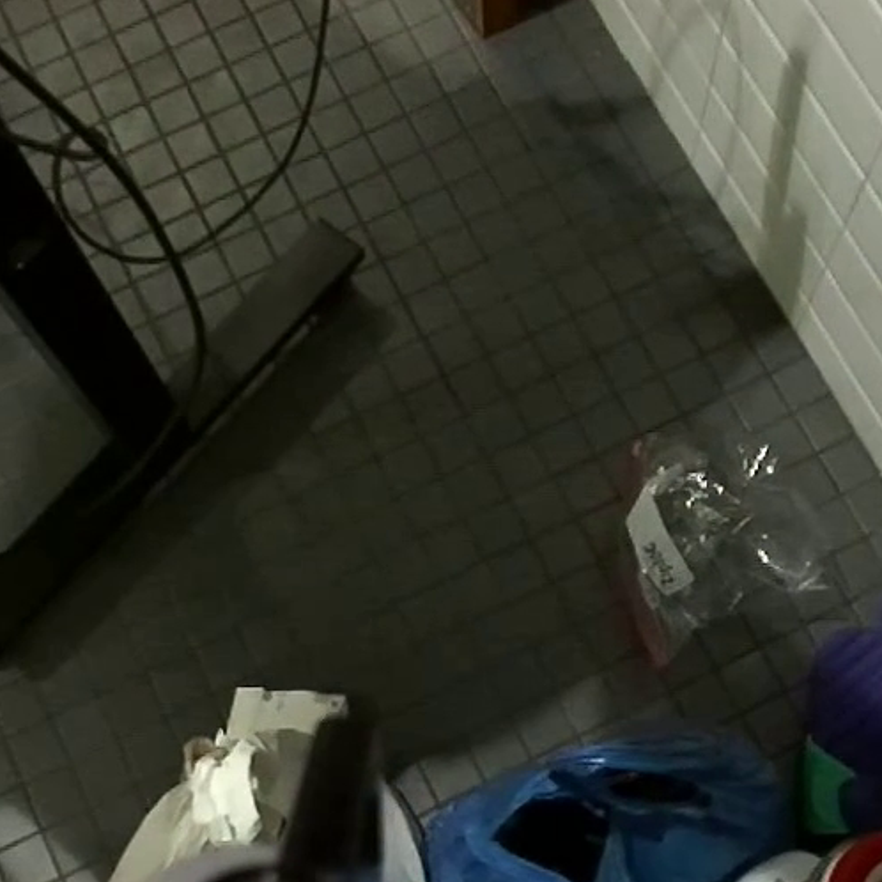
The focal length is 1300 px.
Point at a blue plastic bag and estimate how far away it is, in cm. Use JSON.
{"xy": [613, 835], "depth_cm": 110.4}
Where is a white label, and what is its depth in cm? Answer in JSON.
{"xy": [661, 560], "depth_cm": 126.4}
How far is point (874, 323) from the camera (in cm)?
121.6
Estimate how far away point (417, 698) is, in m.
1.314
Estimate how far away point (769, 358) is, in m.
1.394
